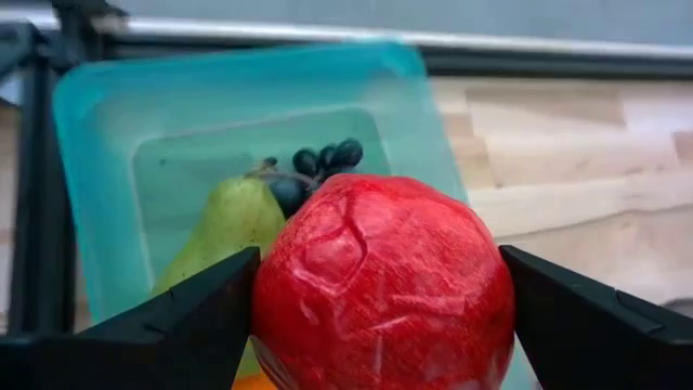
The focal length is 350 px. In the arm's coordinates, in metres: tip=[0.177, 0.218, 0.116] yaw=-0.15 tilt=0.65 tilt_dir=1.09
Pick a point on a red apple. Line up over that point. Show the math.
Red apple: pixel (384, 286)
Going straight down, the gripper lands at: (382, 259)
Gap right in the image ~ -0.009 m
Gap up in the image ~ -0.008 m
Image right, in the arm's axes = (cos(yaw), sin(yaw)) = (cos(-0.15), sin(-0.15)) = (0.989, -0.149)
Image up, in the arm's axes = (-sin(yaw), cos(yaw)) = (0.149, 0.989)
Move = gap right * image right + gap up * image up = -0.009 * (0.989, -0.149) + (-0.008) * (0.149, 0.989) = (-0.010, -0.007) m
Goal = tip + move = (0.177, 0.218) + (-0.010, -0.007) = (0.167, 0.211) m
Distance to move = sqrt((-0.010)**2 + (-0.007)**2) = 0.012 m
Lined up before the move (within 0.02 m)? 0.012 < 0.02, so yes
